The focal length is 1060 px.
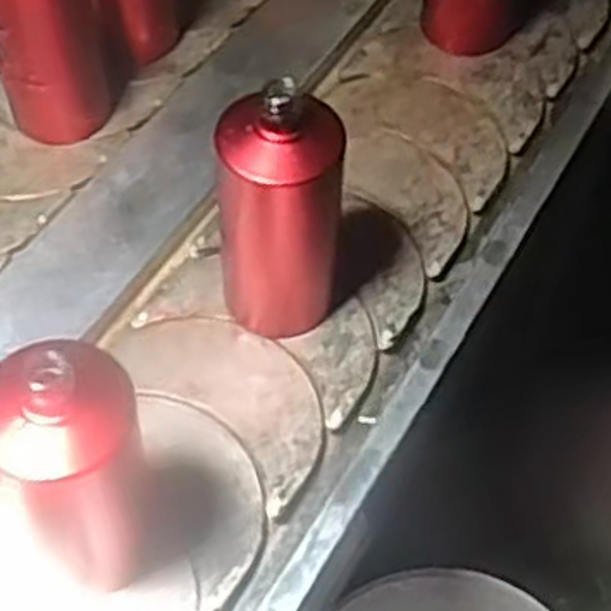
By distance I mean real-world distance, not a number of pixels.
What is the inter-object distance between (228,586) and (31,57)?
41.6cm

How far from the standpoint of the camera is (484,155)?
2.847 feet

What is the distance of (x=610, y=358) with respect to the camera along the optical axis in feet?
4.768

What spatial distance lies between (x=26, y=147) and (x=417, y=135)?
12.72 inches

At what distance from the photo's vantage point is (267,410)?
741 mm

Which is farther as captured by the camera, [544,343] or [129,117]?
[544,343]

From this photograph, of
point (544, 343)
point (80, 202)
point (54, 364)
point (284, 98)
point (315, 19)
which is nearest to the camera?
point (54, 364)

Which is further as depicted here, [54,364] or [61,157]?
[61,157]

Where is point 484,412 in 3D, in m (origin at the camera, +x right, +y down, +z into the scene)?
(0.237, 0.141, 1.406)

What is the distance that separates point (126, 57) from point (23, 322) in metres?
0.271

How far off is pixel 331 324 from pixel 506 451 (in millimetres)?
685

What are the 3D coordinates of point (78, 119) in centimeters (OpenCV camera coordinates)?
(-18.4, -15.1, 86.2)

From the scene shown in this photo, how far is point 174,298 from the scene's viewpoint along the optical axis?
79.2 centimetres

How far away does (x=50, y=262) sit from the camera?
2.600ft

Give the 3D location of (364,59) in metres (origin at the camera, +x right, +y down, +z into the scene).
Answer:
(0.052, -0.218, 0.929)

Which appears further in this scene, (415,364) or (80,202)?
(80,202)

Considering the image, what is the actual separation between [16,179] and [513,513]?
81.6cm

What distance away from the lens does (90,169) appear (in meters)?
0.852

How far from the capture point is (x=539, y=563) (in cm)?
136.6

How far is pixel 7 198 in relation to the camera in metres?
0.841

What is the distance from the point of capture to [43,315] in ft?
2.511

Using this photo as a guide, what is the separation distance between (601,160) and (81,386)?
106.0cm

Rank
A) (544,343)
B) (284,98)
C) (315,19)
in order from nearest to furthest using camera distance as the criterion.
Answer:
(284,98), (315,19), (544,343)
